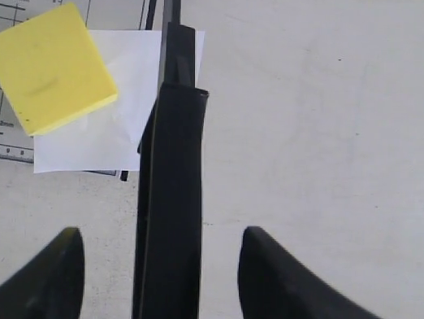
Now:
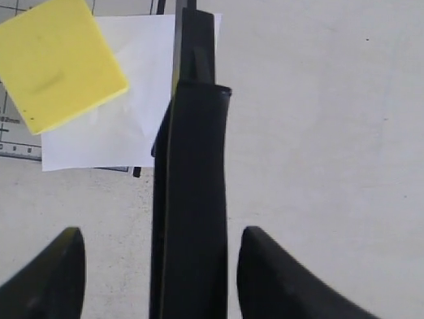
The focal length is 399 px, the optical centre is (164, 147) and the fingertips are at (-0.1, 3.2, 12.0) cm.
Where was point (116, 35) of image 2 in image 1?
[108, 47]
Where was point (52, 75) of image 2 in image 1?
[47, 80]
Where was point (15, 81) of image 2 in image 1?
[12, 84]
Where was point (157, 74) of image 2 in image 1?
[144, 84]
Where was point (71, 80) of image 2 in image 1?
[64, 86]
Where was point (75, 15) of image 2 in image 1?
[69, 26]
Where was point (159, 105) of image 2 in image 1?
[145, 112]
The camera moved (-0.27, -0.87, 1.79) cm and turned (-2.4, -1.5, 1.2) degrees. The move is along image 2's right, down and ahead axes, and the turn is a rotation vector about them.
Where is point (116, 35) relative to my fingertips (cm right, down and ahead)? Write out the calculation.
Same point in image 1: (108, 47)
Lens distortion: small
Without the rotation = (108, 47) rotated by (2.4, 1.5, -1.2) degrees = (116, 31)
Disparity in y = 31 - 35 = -4 px, too small to triangulate
Depth by eye ≈ 27.8 cm
Right of the camera = (x - centre x) × depth / focal length = (116 - 164) × 27.8 / 399 = -3.3 cm
Down from the camera = (y - centre y) × depth / focal length = (35 - 147) × 27.8 / 399 = -7.8 cm
Offset = (right, down, depth) - fingertips = (-3.3, -7.8, 27.8) - (-0.1, 3.2, 12.0) = (-3.2, -11.0, 15.8) cm
If I closed now, would that point be between the fingertips? no
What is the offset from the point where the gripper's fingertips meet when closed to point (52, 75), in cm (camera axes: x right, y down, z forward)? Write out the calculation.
Same point in image 1: (47, 80)
Lens distortion: small
Without the rotation = (47, 80) rotated by (2.4, 1.5, -1.2) degrees = (56, 66)
Disparity in y = 66 - 75 = -9 px, too small to triangulate
Depth by eye ≈ 22.1 cm
Right of the camera = (x - centre x) × depth / focal length = (52 - 164) × 22.1 / 399 = -6.2 cm
Down from the camera = (y - centre y) × depth / focal length = (75 - 147) × 22.1 / 399 = -4.0 cm
Offset = (right, down, depth) - fingertips = (-6.2, -4.0, 22.1) - (-0.1, 3.2, 12.0) = (-6.1, -7.2, 10.1) cm
If I closed now, would that point be between the fingertips? no
